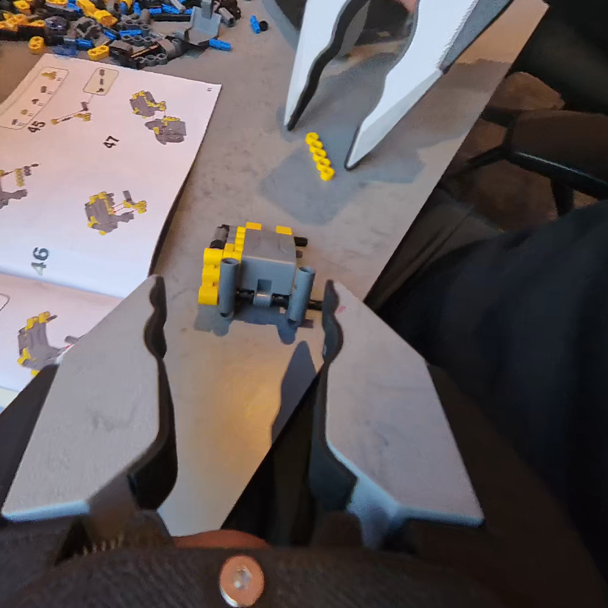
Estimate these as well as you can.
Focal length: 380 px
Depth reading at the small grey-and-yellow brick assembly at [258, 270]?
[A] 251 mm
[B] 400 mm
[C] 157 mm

C

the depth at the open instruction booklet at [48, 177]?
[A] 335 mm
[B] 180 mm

B

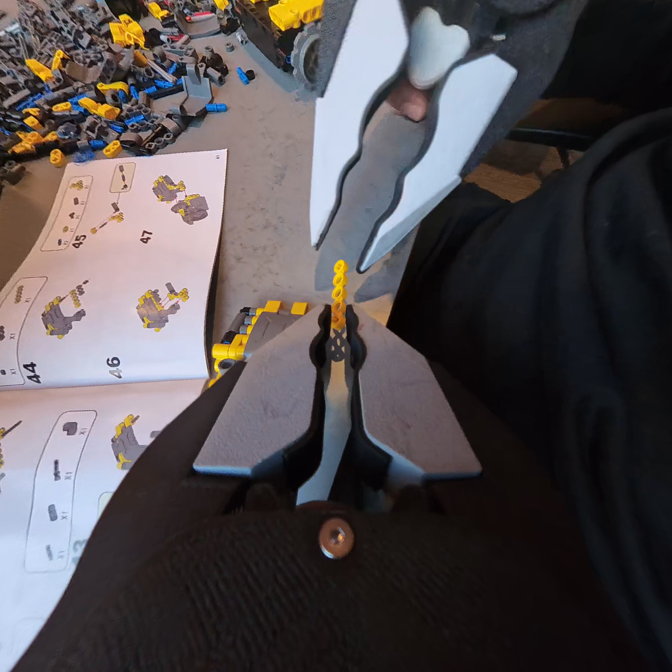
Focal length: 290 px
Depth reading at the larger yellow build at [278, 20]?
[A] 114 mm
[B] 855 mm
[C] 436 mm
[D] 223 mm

D

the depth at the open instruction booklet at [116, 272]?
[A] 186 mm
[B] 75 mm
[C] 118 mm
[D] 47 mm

A

